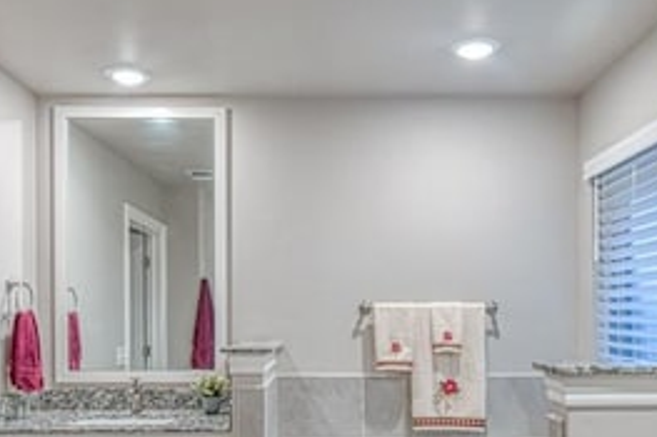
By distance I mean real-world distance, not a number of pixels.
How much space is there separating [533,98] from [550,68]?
15.9 inches

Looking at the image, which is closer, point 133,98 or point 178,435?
point 178,435

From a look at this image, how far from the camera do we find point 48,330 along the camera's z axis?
3336 millimetres

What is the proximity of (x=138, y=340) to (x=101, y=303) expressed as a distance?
257mm

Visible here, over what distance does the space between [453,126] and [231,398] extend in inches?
65.8

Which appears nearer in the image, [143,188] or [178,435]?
[178,435]

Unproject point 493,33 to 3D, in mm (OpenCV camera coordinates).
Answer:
(610, -669, 2724)

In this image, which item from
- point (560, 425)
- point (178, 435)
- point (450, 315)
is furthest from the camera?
point (450, 315)

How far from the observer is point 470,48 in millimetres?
2848

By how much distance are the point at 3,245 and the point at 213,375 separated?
1.07m

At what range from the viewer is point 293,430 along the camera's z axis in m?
3.24

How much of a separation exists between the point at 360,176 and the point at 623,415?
76.1 inches

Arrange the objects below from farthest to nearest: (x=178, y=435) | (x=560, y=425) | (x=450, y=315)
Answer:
1. (x=450, y=315)
2. (x=178, y=435)
3. (x=560, y=425)

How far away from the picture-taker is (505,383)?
329 centimetres

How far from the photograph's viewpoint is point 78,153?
352cm

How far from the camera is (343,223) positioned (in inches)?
134

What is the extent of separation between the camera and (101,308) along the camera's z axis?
3.40 m

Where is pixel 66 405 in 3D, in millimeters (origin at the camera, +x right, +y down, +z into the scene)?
(-1205, 870, 3213)

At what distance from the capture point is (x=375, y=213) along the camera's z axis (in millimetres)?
3428

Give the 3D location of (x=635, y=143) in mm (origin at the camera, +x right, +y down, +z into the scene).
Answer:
(1181, -275, 2783)

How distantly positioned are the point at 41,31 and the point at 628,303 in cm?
257

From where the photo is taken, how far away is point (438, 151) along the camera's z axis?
346 cm
